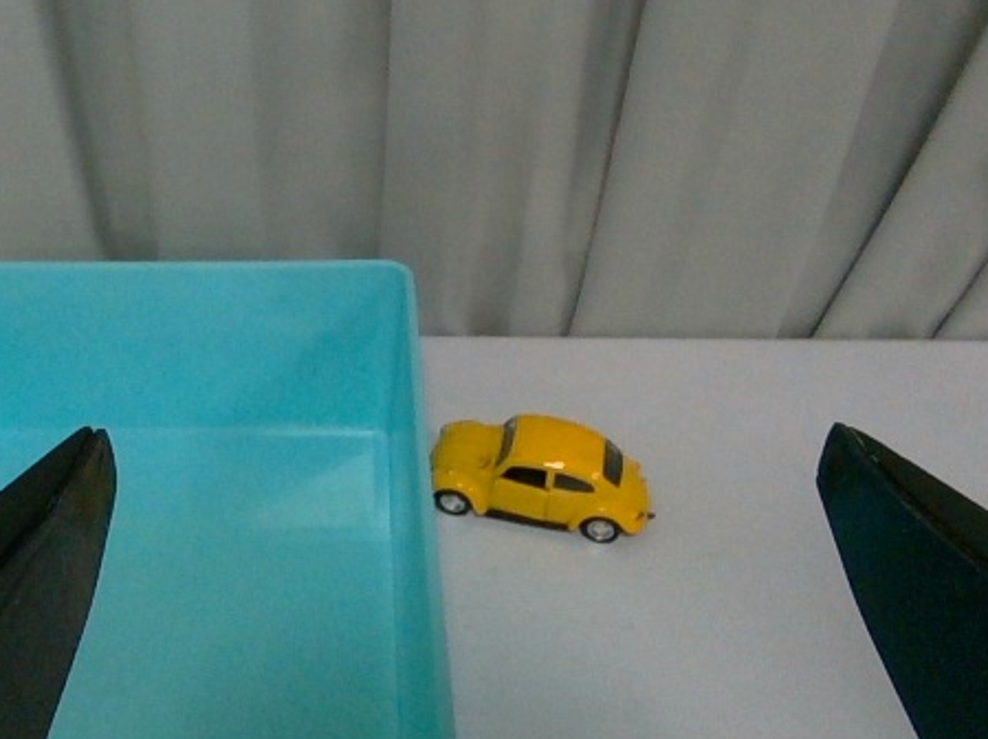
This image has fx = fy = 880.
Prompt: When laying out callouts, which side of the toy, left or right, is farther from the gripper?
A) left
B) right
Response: B) right

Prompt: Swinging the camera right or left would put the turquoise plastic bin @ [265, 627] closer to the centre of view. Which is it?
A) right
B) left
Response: B) left

